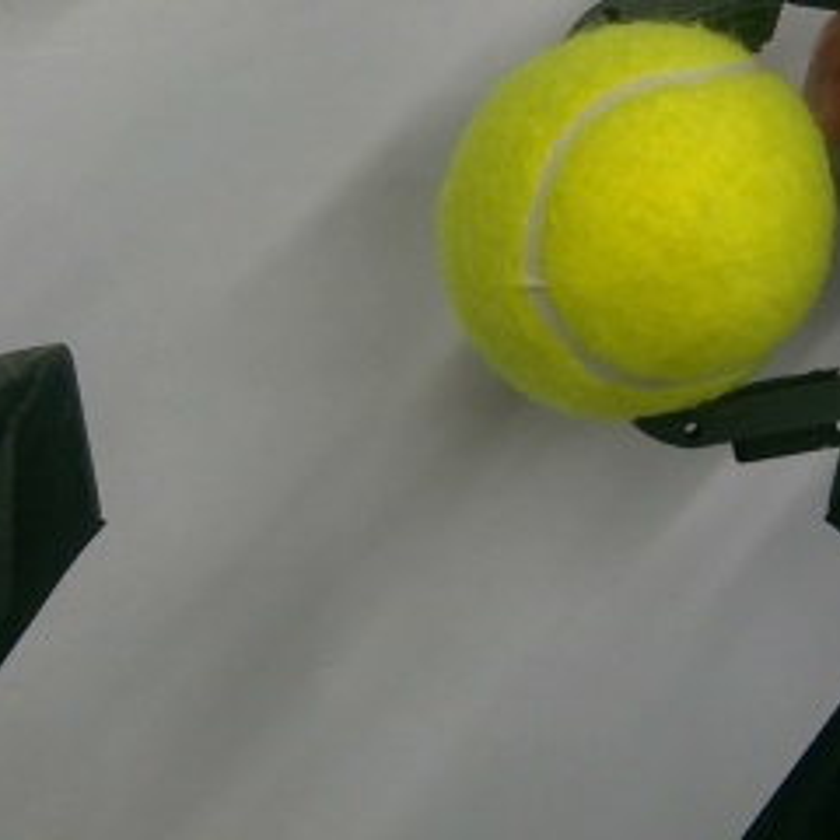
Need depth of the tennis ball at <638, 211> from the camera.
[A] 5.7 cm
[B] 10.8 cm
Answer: [B]
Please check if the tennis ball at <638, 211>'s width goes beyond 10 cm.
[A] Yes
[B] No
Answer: [B]
